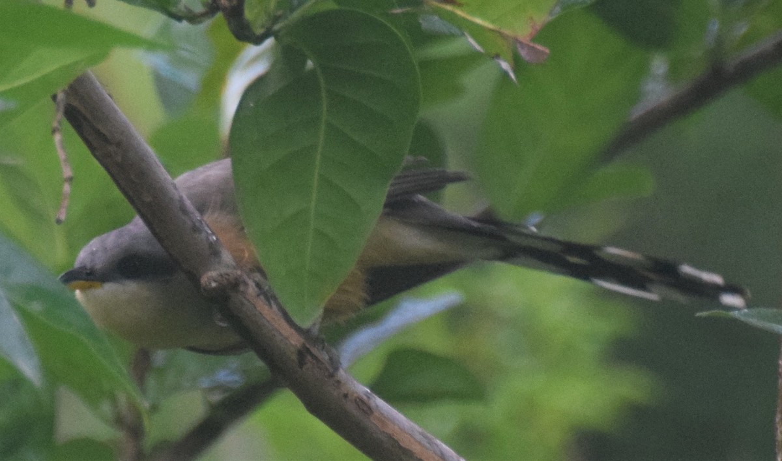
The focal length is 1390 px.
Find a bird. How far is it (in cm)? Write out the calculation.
Pixel: (378, 270)
Edge pixels: (64, 276), (744, 289)
Span in the image = √((744 − 64)² + (289 − 276)²) = 680 px
Actual span ≈ 32.0 cm
Distance from the camera = focal length × actual span / span in the image = 1390 × 32.0 / 680 = 65.4 cm
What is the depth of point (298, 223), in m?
0.454
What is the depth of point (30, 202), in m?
0.579
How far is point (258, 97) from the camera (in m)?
0.456
